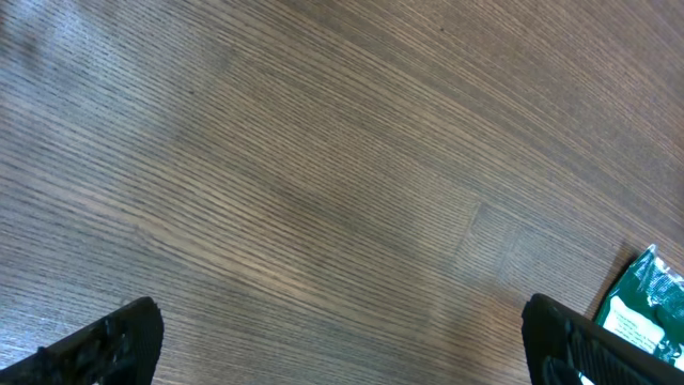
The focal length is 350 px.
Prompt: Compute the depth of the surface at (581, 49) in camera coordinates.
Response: 9.2 inches.

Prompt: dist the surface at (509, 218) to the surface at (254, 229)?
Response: 6.2 inches.

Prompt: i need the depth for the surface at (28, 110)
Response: 5.6 inches.

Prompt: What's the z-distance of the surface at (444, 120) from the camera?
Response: 8.0 inches.

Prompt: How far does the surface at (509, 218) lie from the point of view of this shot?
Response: 8.7 inches.

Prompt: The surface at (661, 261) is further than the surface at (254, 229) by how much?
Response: 3.5 inches.

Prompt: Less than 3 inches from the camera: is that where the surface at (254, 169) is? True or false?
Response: False.

